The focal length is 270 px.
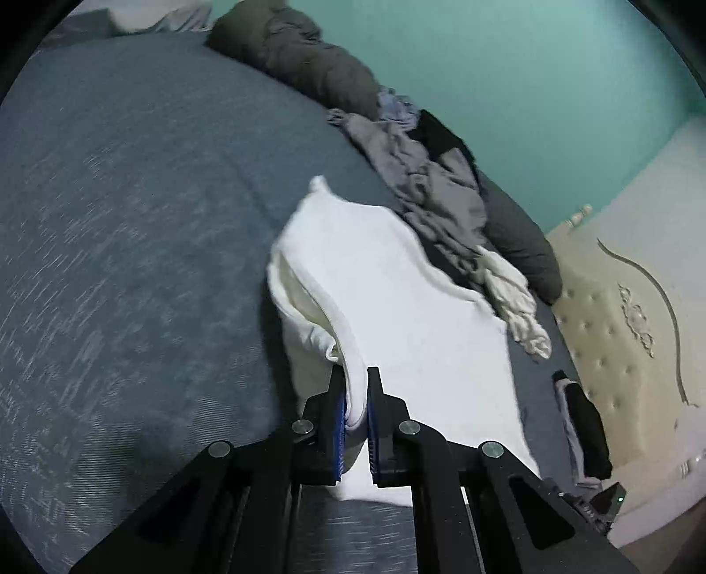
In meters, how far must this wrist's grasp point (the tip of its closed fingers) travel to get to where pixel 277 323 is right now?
0.087

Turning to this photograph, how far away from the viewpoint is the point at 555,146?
864mm

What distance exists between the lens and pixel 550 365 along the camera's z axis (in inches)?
27.08

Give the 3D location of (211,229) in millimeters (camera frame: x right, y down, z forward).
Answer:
(-113, -55, 191)

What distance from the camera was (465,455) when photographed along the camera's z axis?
65 millimetres

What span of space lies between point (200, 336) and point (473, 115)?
3.997ft

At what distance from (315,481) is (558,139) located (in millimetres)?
1474

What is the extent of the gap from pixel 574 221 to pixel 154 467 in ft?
5.680

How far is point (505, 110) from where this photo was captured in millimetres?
814

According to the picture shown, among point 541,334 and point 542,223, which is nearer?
point 541,334

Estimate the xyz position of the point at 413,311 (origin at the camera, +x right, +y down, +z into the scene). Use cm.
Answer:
(6.7, 1.4, 29.8)

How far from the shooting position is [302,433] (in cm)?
7.3

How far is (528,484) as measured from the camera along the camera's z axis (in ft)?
0.151

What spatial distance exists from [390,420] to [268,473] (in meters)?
0.042

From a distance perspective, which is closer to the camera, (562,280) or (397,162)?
(397,162)

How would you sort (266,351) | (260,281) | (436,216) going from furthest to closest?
(436,216)
(260,281)
(266,351)

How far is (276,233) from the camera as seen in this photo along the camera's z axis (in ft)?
0.779

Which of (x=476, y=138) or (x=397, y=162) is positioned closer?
(x=397, y=162)

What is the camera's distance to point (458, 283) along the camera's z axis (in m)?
0.406

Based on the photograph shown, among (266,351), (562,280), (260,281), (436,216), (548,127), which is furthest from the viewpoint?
(562,280)

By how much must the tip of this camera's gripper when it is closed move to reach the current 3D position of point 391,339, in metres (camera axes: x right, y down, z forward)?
(0.035, 0.002, 0.116)

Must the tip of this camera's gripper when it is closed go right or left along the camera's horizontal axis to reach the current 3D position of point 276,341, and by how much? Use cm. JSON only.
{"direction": "left", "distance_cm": 5.4}

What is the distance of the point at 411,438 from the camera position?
0.070 metres

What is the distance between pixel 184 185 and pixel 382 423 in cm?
23.9

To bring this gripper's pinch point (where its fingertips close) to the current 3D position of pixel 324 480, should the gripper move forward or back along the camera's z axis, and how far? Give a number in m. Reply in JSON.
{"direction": "back", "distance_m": 0.069}

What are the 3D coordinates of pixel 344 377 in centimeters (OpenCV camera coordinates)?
(-0.4, 3.1, 10.5)

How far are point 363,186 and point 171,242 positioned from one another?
0.356 meters
